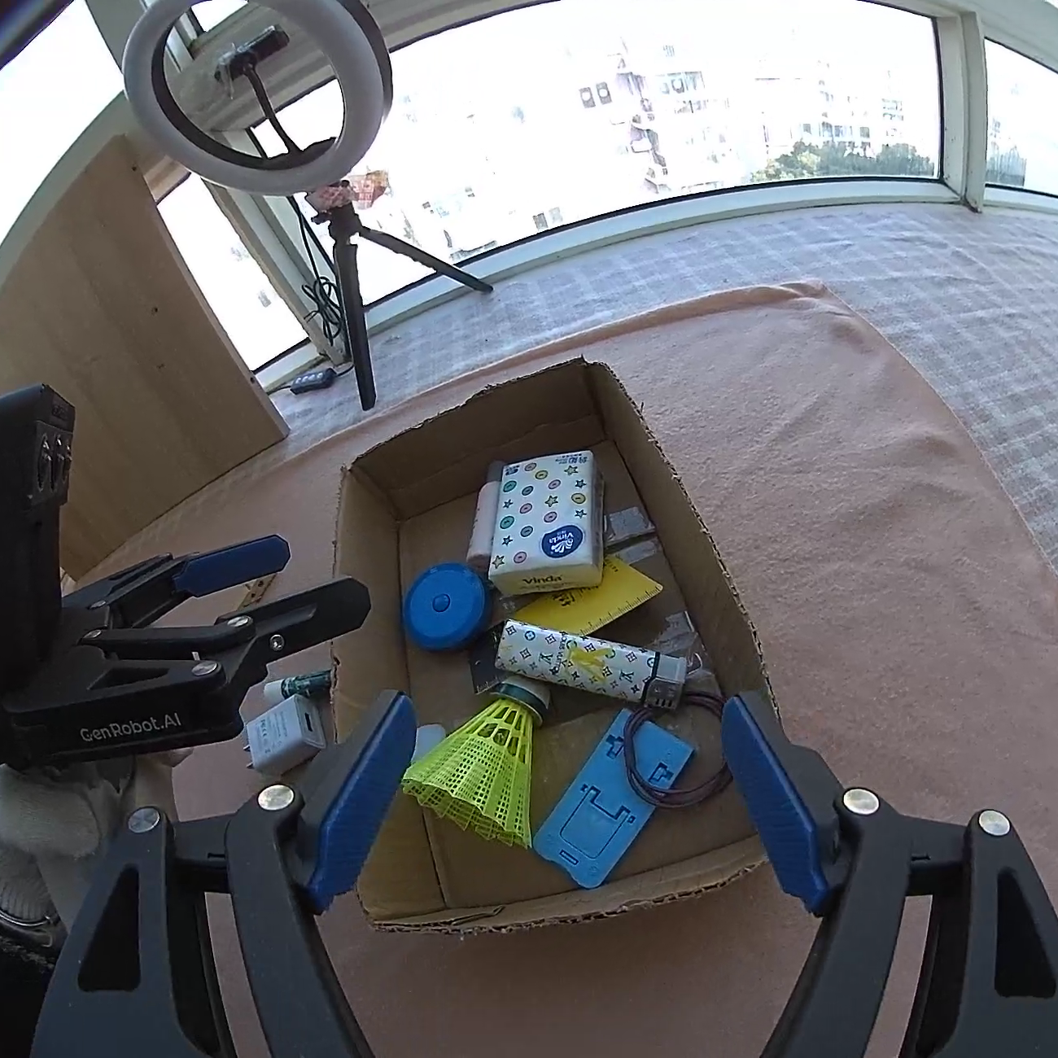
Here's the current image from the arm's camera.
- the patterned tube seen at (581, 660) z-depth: 21.1 centimeters
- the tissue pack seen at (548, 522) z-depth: 24.9 centimeters
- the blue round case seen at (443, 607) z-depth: 26.2 centimeters
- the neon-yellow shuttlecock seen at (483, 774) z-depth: 18.5 centimeters
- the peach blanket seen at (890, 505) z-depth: 23.7 centimeters
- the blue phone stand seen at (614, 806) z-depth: 19.4 centimeters
